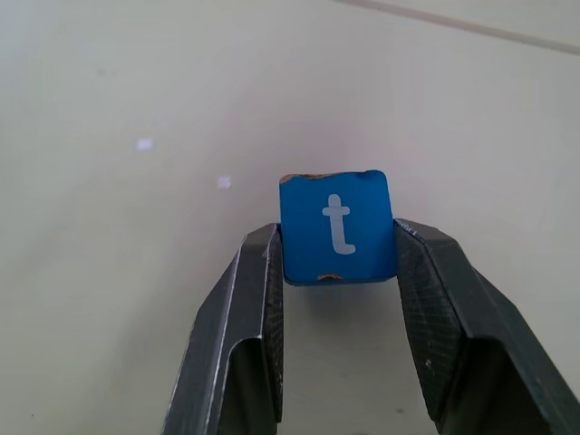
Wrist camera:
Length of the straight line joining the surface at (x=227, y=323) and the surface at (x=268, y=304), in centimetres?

Looks like 0.8 cm.

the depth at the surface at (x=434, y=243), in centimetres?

I'd say 7.6 cm.

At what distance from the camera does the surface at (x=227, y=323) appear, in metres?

Approximately 0.064 m.

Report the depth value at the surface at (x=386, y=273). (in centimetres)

Roughly 9.4 cm from the viewpoint.

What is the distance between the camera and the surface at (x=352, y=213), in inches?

Approximately 3.9 in.

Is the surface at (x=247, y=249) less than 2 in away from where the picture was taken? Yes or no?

No

